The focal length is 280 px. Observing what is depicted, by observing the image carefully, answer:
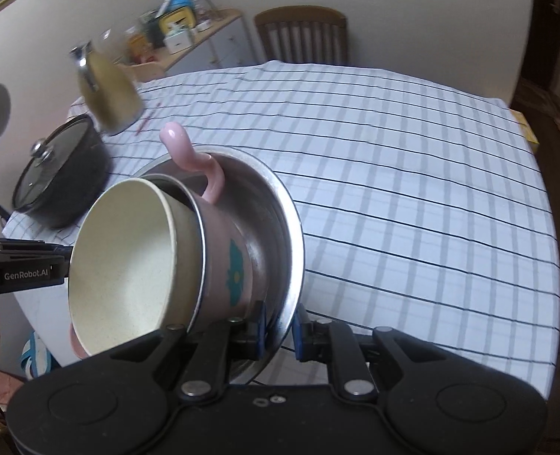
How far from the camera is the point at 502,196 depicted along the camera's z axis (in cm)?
32.0

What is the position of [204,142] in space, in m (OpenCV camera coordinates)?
(-0.145, -0.164, 0.503)

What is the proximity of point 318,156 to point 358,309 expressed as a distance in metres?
0.24

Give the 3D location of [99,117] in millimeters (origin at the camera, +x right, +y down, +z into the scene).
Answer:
(-480, -301, 583)

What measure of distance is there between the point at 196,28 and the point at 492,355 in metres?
1.38

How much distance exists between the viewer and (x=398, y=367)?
61mm

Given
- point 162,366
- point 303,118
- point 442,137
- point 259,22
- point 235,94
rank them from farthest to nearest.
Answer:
point 259,22
point 235,94
point 303,118
point 442,137
point 162,366

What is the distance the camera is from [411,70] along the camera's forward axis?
1006mm

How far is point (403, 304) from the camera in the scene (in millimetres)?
280

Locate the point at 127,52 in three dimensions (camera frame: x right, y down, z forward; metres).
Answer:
(-0.553, -0.655, 0.751)

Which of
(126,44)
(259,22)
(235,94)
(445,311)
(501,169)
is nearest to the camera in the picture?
(445,311)

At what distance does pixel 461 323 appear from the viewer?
0.25 metres

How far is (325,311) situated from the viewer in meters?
0.29

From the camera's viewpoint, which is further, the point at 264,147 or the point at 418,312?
the point at 264,147

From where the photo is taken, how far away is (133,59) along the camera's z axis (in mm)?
768

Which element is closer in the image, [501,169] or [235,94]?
[501,169]

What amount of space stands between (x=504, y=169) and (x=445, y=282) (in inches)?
9.91

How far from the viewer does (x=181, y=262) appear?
108mm

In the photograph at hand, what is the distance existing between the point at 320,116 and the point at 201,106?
0.29 metres

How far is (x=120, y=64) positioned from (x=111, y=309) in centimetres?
95.6

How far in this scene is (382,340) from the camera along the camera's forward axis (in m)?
0.08

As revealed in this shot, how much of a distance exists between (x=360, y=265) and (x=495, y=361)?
21.0 cm

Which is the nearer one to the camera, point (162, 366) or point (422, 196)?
point (162, 366)
